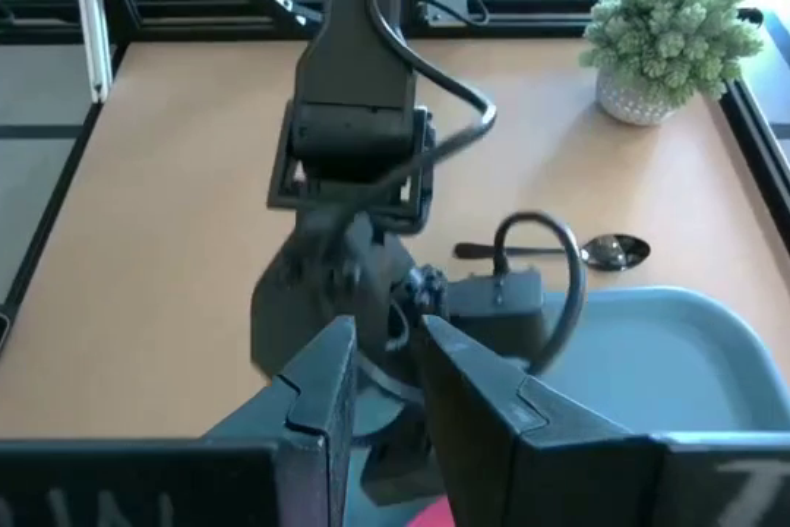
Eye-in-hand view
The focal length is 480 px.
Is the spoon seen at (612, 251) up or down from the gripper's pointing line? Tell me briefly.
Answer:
Move down.
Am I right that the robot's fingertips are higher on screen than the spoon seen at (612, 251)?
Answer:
No.
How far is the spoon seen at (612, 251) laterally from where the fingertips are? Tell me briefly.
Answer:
24.2 cm right, more or less.
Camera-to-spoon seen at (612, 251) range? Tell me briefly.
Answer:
Roughly 45.9 cm.
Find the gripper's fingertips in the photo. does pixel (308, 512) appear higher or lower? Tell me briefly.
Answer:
Pixel (308, 512) is lower in the photo.
